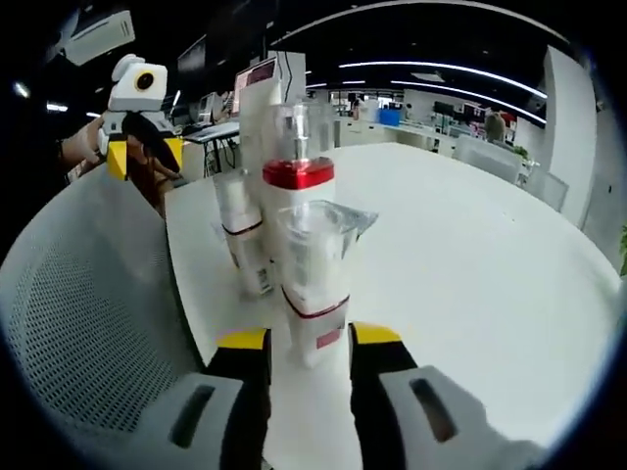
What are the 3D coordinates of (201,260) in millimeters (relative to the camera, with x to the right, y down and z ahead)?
(-142, 34, 238)

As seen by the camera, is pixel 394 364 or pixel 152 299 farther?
pixel 152 299

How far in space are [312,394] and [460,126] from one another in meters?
3.618

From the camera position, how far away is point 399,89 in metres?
4.049

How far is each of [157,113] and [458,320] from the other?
421mm

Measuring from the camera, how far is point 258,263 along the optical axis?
6.40 inches

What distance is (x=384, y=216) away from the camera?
1.049ft

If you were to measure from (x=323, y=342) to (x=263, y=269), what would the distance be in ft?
0.268

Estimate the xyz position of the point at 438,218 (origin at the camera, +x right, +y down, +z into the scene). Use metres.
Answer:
(0.223, -0.027, 0.313)

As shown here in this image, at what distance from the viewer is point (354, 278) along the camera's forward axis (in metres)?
0.212

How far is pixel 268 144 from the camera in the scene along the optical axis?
0.407 ft

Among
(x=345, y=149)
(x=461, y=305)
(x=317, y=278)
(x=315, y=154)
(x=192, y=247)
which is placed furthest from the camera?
(x=345, y=149)

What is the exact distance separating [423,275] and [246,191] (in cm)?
20.2

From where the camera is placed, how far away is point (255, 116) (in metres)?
0.126

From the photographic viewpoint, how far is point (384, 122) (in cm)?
241.7

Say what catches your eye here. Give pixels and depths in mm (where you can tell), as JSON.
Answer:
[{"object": "pump bottle", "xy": [299, 211]}, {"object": "tall white tube", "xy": [263, 117], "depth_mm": 121}, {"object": "white mesh chair", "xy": [88, 313]}, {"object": "small clear-capped bottle", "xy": [315, 284]}]

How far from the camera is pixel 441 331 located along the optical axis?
14.7 centimetres

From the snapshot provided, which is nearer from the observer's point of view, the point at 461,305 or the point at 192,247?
the point at 461,305
